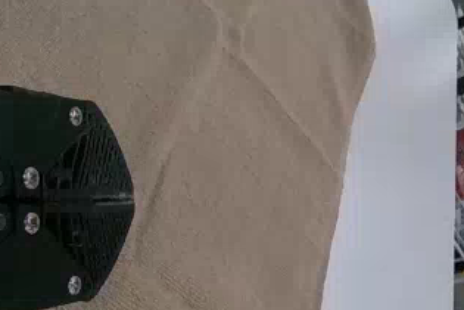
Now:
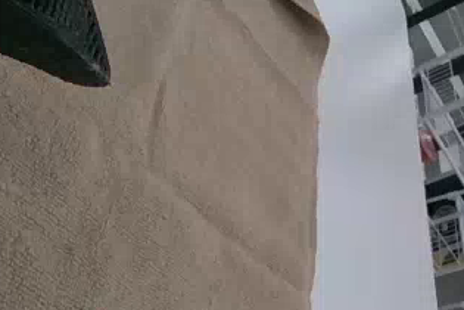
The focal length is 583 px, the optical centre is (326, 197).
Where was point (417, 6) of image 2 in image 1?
out of view
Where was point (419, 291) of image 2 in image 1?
out of view
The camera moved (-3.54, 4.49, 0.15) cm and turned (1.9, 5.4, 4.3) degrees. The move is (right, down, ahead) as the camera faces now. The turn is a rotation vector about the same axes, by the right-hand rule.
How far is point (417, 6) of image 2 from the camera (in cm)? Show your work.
Match in image 1: out of view, so can't triangulate
Estimated depth ~ 588.9 cm
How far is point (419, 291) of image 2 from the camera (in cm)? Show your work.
Match in image 1: out of view, so can't triangulate
Estimated depth ~ 60.8 cm
